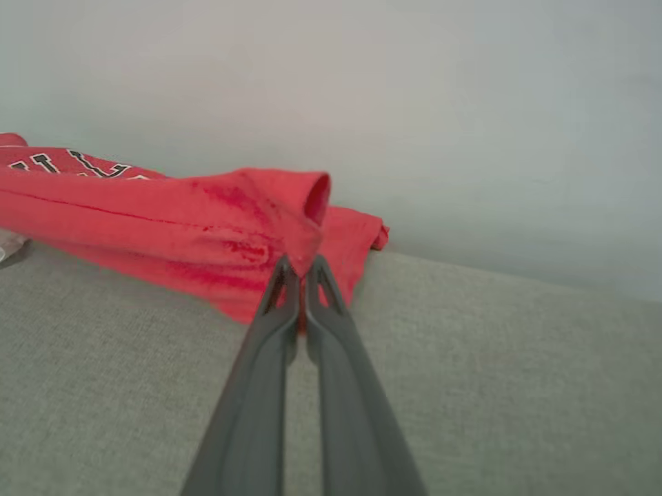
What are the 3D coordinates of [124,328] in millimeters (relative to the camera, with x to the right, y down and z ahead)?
(-125, 49, 191)

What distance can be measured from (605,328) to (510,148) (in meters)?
0.169

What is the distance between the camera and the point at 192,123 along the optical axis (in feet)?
1.145

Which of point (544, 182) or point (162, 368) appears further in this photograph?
point (544, 182)

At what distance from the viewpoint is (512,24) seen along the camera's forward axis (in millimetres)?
246

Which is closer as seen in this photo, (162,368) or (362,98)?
(162,368)

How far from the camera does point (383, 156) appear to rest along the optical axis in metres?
0.347

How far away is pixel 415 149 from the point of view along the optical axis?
0.335 m

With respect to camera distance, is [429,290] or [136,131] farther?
[136,131]

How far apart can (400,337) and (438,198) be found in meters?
0.215

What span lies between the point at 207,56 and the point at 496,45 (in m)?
0.237

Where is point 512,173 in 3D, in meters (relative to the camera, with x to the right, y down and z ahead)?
(0.173, -0.071, 0.338)

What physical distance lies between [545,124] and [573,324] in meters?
0.169

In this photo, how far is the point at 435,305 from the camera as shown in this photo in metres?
0.228

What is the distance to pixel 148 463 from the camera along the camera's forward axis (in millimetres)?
149

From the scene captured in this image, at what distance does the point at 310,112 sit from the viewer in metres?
0.319

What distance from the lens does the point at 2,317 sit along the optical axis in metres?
0.188

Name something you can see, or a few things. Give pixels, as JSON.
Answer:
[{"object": "garment", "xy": [133, 213]}]
